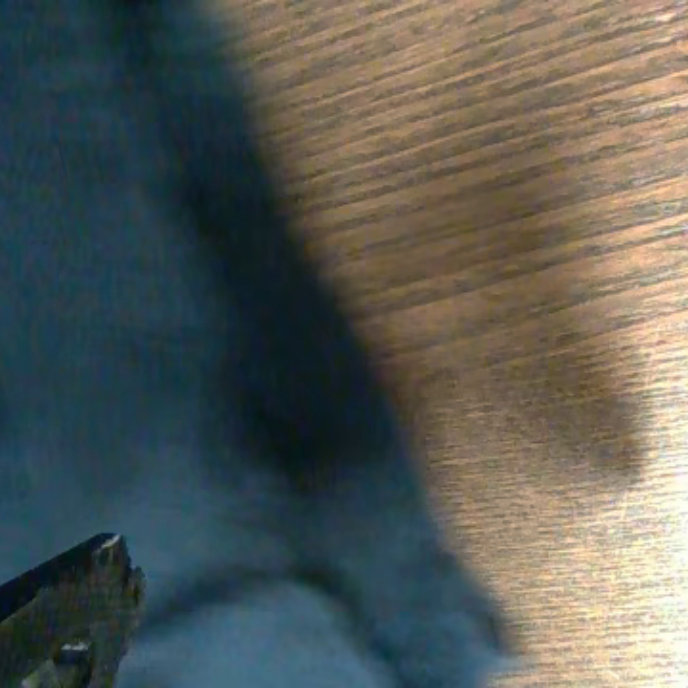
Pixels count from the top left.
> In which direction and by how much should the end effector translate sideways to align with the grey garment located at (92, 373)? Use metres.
left: 0.073 metres
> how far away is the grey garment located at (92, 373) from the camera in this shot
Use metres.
approximately 0.137 metres
